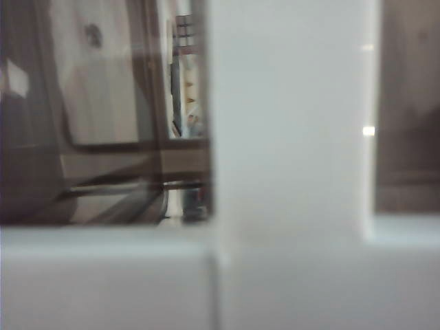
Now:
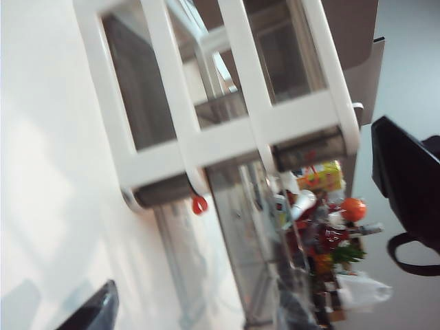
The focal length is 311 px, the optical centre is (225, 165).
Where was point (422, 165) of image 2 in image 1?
out of view
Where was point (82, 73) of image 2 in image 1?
out of view
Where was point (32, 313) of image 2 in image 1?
out of view
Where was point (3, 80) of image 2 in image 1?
out of view
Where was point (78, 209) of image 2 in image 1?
out of view
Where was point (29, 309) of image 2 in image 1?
out of view
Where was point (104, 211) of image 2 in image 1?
out of view
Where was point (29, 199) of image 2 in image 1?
out of view
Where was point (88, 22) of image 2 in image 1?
out of view
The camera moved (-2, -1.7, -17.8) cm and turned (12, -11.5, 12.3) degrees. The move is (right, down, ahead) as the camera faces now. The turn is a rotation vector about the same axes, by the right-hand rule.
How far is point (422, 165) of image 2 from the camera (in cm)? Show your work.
In image 1: out of view, so can't triangulate
Depth by eye ≈ 21.4 cm
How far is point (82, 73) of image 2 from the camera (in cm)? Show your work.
In image 1: out of view, so can't triangulate
Depth by eye ≈ 21.1 cm
